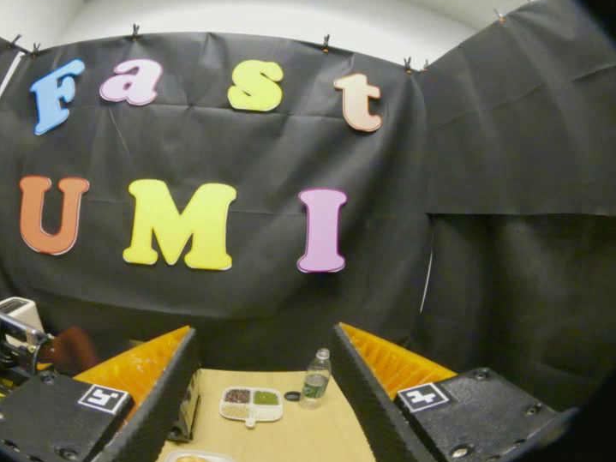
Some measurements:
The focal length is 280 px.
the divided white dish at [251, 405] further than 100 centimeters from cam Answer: No
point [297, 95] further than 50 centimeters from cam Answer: Yes
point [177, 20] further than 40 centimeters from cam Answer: Yes
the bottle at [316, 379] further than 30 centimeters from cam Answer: Yes
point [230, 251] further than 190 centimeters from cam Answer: No
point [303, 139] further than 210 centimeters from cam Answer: No
